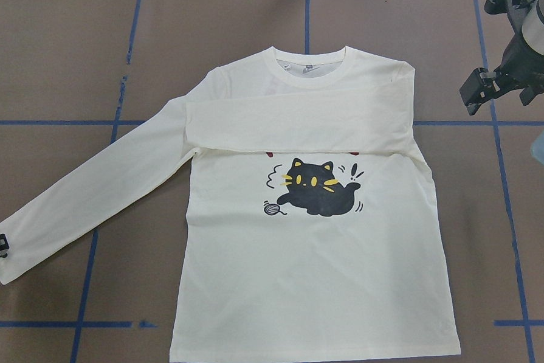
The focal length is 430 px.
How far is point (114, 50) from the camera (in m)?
0.96
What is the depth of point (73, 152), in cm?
86.7
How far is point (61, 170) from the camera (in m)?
0.85
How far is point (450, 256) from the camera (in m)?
0.80
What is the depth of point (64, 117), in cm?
89.7
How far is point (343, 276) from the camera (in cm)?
78.6
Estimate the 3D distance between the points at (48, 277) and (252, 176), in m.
0.42
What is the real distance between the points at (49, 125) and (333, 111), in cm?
59.8
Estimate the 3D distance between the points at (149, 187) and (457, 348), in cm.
64.4
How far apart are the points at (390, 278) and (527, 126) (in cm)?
44.1
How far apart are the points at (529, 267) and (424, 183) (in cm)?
24.7
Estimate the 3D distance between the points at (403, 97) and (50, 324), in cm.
79.2
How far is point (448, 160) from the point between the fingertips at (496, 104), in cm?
20.0
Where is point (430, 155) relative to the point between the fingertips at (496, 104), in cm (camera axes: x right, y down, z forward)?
-6.0, 7.4, 18.3
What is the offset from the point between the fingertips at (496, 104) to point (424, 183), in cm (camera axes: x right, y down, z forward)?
-7.8, 13.1, 15.8
